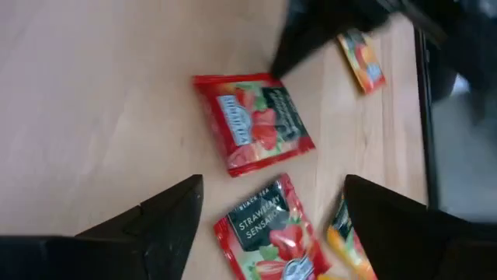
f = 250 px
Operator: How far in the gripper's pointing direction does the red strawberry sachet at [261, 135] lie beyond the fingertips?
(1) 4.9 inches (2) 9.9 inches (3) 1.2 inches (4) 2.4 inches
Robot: 4
